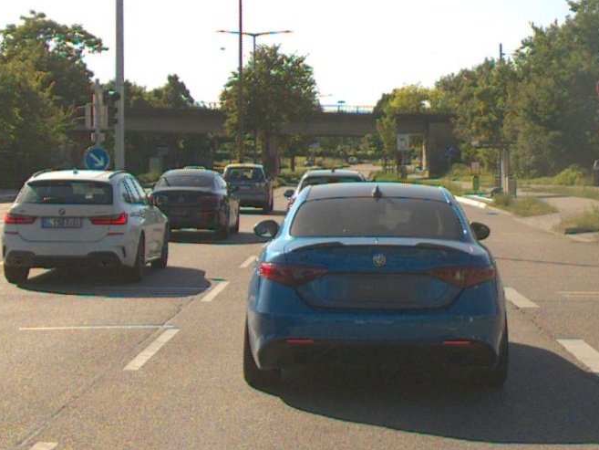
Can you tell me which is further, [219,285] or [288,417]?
[219,285]

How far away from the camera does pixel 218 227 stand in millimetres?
31289

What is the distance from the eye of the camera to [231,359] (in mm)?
12084

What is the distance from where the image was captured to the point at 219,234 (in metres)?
31.8

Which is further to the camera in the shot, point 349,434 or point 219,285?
point 219,285

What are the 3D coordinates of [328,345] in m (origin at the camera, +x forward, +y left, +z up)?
(9.39, -0.19, -0.73)

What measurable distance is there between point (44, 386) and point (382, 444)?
3.20 metres

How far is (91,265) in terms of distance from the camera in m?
18.9

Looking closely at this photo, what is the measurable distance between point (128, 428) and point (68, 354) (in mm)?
3629

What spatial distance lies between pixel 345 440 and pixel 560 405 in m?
1.81

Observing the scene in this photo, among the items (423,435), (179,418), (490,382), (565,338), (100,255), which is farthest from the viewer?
(100,255)

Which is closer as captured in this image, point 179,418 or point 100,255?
point 179,418

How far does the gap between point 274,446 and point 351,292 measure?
4.62ft

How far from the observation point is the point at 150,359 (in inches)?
474

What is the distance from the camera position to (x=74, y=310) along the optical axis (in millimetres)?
15959

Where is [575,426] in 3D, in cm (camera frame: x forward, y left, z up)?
(894, -168, -117)

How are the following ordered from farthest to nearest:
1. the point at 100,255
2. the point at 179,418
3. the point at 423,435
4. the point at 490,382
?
the point at 100,255 → the point at 490,382 → the point at 179,418 → the point at 423,435

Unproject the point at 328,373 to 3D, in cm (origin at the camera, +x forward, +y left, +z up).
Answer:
(956, -19, -91)

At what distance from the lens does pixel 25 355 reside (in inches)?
486

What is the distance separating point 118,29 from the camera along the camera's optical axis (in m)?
38.7

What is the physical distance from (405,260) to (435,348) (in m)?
0.56

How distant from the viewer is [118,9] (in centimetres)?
3858

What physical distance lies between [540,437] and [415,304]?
1.30 m
